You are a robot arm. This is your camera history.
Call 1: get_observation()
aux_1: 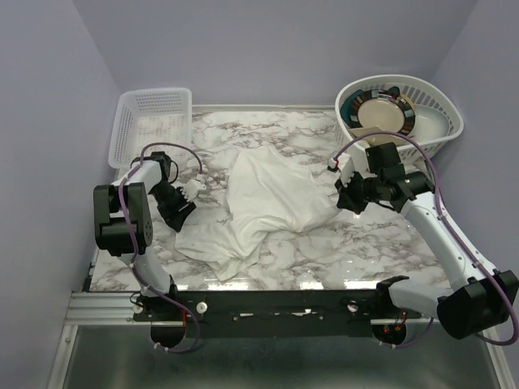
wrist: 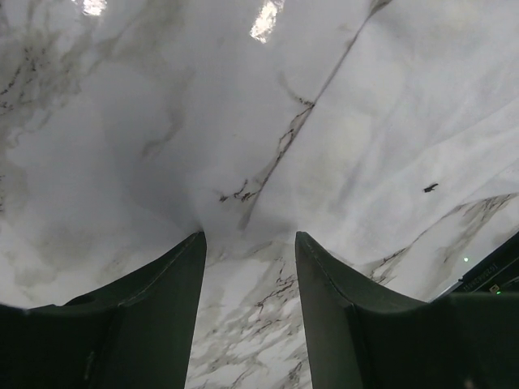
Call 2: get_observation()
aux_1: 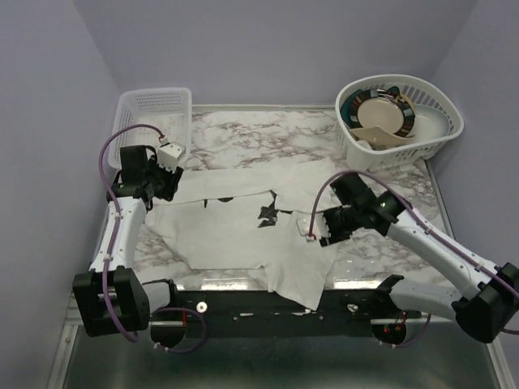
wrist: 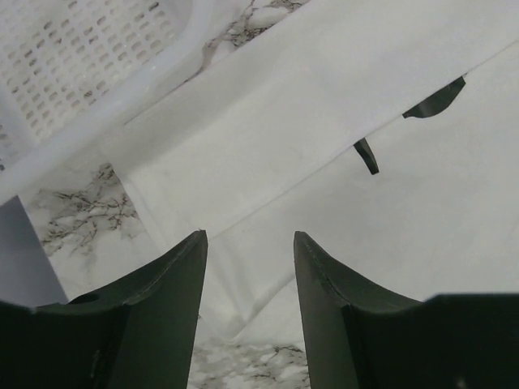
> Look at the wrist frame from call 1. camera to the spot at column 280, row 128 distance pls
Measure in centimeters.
Roughly 12.5 cm
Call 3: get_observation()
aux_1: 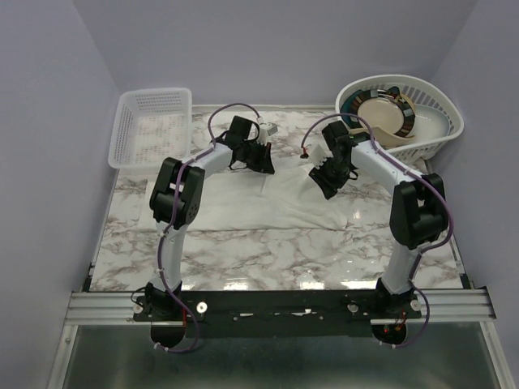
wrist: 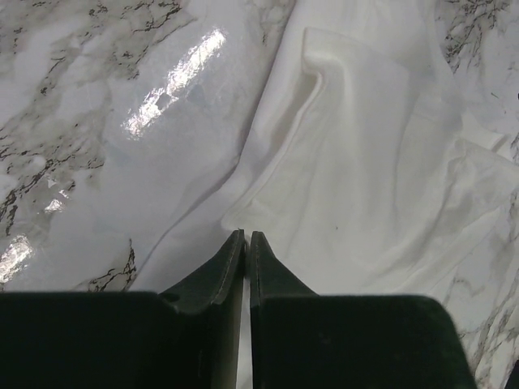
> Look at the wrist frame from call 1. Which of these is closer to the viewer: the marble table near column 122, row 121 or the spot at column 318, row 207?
The marble table near column 122, row 121
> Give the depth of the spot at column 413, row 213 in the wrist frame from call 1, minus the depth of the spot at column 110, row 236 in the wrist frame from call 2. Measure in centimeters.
-12.4 cm
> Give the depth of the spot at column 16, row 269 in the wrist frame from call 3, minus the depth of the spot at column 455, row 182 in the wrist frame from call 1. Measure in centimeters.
-3.8 cm
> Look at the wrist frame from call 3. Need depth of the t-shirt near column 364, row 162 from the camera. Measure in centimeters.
Roughly 21.1 cm
